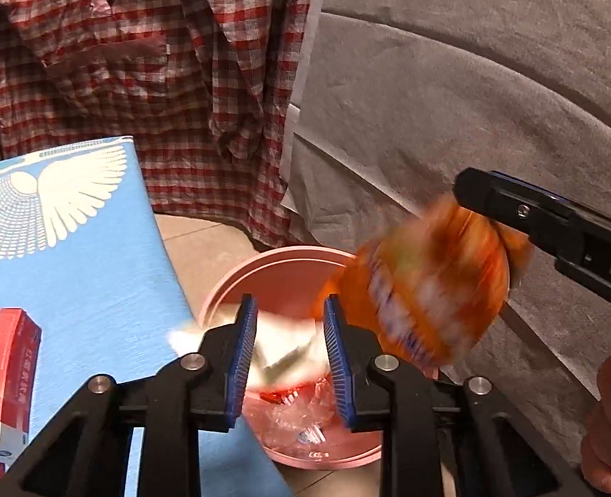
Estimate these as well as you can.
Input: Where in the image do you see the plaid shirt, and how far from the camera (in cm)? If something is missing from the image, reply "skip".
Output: (x=150, y=45), 42.0 cm
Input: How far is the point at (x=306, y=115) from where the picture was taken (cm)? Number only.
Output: 42.4
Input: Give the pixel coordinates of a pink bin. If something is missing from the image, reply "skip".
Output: (x=277, y=272)
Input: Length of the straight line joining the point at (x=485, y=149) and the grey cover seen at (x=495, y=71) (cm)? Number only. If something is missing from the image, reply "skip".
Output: 7.2
